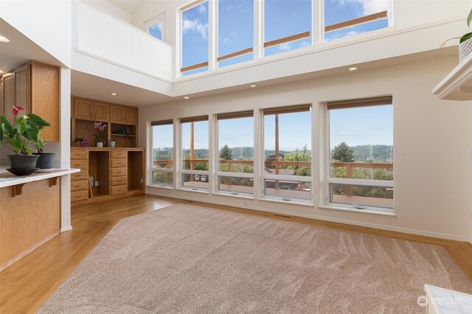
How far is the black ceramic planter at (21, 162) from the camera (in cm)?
248.0
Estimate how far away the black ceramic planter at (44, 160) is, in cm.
310.9
